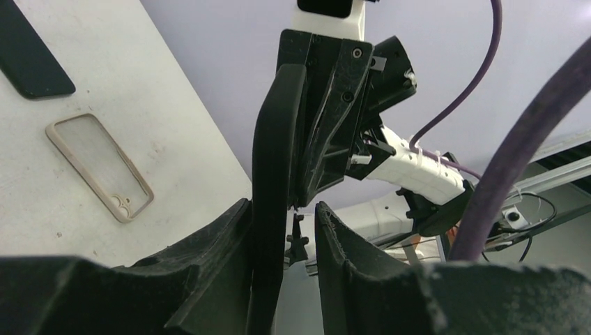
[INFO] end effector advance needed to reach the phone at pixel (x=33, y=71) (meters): 0.23
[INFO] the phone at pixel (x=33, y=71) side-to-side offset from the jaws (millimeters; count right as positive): -310
